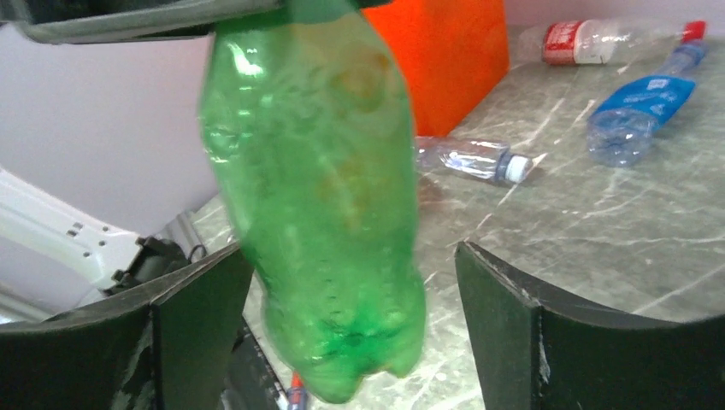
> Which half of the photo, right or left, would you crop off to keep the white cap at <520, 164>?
Left
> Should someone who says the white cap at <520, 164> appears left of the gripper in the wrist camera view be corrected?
Yes
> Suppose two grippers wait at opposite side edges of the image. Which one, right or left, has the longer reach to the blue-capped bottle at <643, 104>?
Left
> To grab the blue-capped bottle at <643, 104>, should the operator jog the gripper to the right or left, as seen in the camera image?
Right
